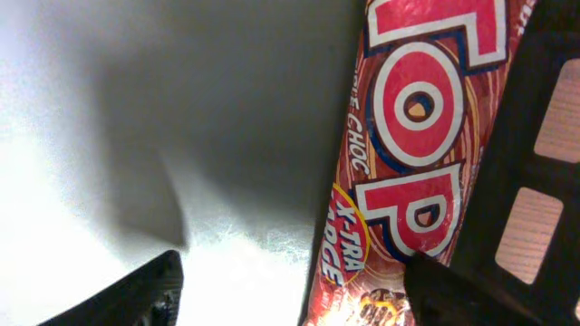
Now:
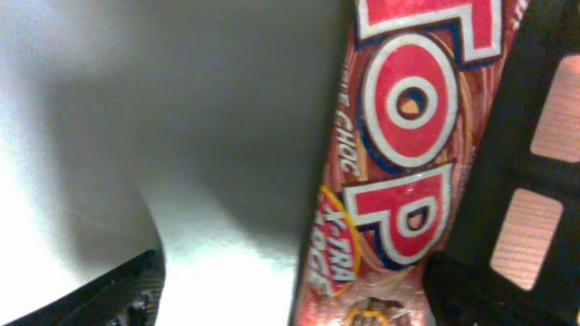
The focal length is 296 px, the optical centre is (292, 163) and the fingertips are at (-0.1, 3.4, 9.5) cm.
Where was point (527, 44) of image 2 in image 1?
[533, 49]
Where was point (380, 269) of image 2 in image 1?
[390, 260]
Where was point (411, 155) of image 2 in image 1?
[419, 155]
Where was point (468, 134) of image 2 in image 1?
[476, 135]
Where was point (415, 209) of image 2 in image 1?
[424, 206]
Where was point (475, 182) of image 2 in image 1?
[481, 181]
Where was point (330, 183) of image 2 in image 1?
[341, 181]
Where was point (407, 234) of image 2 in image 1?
[415, 229]
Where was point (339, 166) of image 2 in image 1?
[350, 165]
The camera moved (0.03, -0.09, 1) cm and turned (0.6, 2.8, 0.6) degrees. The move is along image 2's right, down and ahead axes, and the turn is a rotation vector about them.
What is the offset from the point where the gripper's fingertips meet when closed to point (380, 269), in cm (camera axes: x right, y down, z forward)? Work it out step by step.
Match in image 1: (390, 260)
Lens distortion: small
With the camera's turn undone = (390, 260) rotated by (-0.6, -2.8, -0.6) degrees = (376, 261)
Parallax in y = 261 - 269 = -8 px, too small to triangulate
Estimated depth ≈ 8.5 cm
Right of the camera = (x - centre x) × depth / focal length = (380 - 292) × 8.5 / 296 = 2.5 cm
Down from the camera = (y - centre y) × depth / focal length = (269 - 163) × 8.5 / 296 = 3.0 cm
From the fingertips = (right, down, depth) - fingertips = (2.5, 3.0, 8.5) - (-0.1, 3.4, 9.5) = (2.6, -0.4, -1.0) cm
Between the fingers? maybe
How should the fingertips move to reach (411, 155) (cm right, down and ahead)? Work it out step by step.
Match in image 1: (419, 155)
Lens distortion: small
With the camera's turn undone = (419, 155) rotated by (-0.6, -2.8, -0.6) degrees = (402, 157)
Parallax in x = 402 - 411 = -9 px, too small to triangulate
Estimated depth ≈ 7.7 cm
Right of the camera = (x - centre x) × depth / focal length = (411 - 292) × 7.7 / 296 = 3.1 cm
Down from the camera = (y - centre y) × depth / focal length = (155 - 163) × 7.7 / 296 = -0.2 cm
From the fingertips = (right, down, depth) - fingertips = (3.1, -0.2, 7.7) - (-0.1, 3.4, 9.5) = (3.2, -3.6, -1.8) cm
Between the fingers? no
